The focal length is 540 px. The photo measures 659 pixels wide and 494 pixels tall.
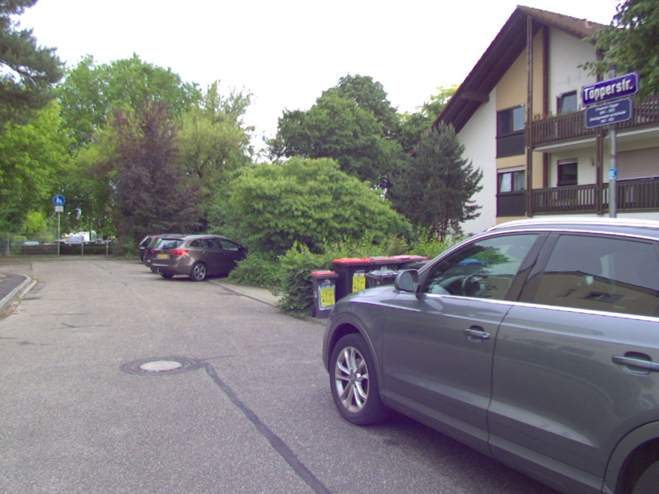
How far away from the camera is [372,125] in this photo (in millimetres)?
38509

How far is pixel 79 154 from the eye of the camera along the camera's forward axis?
4238cm

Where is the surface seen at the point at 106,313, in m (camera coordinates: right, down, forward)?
(-4.29, 1.24, 10.15)

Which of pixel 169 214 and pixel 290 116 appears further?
pixel 290 116

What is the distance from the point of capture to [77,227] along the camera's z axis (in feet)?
180

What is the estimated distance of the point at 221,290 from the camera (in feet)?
51.5

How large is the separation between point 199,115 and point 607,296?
133ft

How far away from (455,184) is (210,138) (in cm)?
1773

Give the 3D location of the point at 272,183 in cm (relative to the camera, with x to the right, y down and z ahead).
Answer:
(-188, -202, 1754)

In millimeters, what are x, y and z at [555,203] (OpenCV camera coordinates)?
(9410, -1813, 23648)

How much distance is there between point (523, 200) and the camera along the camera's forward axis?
25.6 metres

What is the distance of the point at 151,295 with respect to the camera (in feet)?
44.4

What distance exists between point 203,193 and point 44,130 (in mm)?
9621

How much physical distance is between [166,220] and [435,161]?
16549 millimetres

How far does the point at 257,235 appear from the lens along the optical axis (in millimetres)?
18552

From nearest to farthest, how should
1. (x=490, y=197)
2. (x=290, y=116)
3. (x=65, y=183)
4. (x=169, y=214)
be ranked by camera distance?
(x=490, y=197)
(x=169, y=214)
(x=290, y=116)
(x=65, y=183)

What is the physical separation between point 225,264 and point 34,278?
6943 millimetres

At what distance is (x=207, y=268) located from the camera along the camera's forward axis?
18.0 meters

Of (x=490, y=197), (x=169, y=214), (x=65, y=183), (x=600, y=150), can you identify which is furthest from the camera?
(x=65, y=183)

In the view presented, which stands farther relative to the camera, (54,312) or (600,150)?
(600,150)

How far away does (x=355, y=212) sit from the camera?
1771 centimetres

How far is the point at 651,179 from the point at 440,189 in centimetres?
696
